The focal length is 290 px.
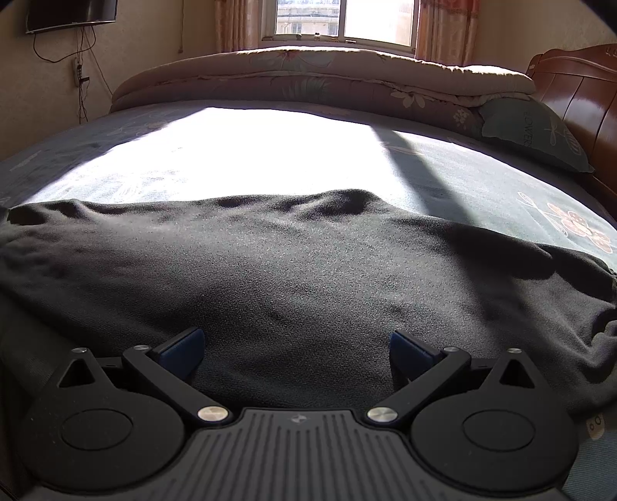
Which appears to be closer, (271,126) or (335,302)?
(335,302)

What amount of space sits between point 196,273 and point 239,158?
0.253 m

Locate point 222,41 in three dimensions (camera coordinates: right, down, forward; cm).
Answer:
(-69.5, -202.7, 195.6)

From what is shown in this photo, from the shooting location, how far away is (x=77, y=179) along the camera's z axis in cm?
33.8

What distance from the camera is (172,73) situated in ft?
3.207

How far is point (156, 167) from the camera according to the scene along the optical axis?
0.354 meters

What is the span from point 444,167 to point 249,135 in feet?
1.128

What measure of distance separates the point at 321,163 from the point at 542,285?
30.5 centimetres

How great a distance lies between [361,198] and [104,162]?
17.03 inches

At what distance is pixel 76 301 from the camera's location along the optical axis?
15.0 cm

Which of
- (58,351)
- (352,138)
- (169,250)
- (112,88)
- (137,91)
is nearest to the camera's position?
(58,351)

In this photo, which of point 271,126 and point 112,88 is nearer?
point 271,126

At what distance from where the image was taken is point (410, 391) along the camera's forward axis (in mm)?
64

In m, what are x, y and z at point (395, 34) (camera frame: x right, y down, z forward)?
(0.835, -2.000, 1.791)

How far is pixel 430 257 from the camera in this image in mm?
205

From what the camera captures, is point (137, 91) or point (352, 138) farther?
point (137, 91)

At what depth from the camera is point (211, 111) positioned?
700 millimetres

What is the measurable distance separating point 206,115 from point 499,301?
749mm

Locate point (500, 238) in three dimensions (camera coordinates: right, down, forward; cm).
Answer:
(17.9, -2.4, 21.1)

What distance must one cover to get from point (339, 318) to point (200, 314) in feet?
0.255

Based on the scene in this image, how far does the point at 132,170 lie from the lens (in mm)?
348

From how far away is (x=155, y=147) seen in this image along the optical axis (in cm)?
43.0

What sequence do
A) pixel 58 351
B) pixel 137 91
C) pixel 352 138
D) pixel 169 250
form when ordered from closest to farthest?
pixel 58 351 < pixel 169 250 < pixel 352 138 < pixel 137 91
